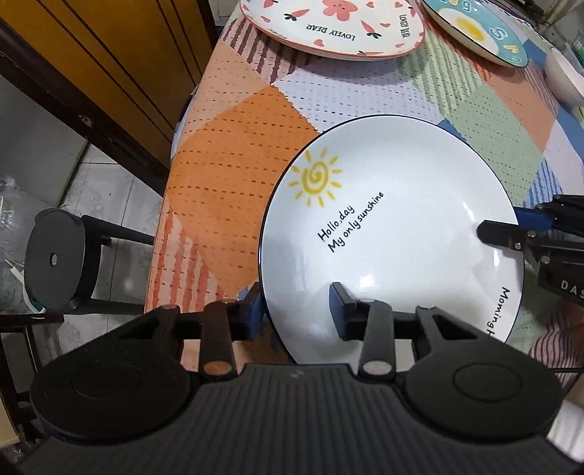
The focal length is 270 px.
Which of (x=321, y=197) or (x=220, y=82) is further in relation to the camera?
(x=220, y=82)

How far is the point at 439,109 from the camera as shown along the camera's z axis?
22.3 cm

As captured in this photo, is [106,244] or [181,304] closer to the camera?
[181,304]

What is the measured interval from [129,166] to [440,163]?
16.55 inches

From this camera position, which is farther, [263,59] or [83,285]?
[83,285]

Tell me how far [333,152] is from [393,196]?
0.06m

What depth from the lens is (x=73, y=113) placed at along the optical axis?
0.718ft

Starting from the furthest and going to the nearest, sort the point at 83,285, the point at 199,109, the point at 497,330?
the point at 83,285 → the point at 199,109 → the point at 497,330

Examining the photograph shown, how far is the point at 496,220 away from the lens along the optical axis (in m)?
0.17

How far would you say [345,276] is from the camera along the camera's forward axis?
17.6 cm

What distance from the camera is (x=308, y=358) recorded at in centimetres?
13.9

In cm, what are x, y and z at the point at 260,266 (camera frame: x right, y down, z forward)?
(-1.9, 2.2, 14.6)

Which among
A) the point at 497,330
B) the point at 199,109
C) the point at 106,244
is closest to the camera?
the point at 497,330

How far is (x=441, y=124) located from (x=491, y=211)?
9.7cm

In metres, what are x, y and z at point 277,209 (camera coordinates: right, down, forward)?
(-0.010, -0.009, 0.159)

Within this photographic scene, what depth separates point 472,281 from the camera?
0.18 metres

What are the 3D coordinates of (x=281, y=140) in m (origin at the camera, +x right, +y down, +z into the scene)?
(-0.010, -0.066, 0.203)

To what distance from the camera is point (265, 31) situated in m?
0.19

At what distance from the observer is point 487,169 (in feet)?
0.57

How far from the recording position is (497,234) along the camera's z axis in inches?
6.39

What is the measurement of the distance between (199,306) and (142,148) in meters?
0.33

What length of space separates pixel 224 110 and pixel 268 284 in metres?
0.15

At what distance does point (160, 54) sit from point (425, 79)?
0.42 metres
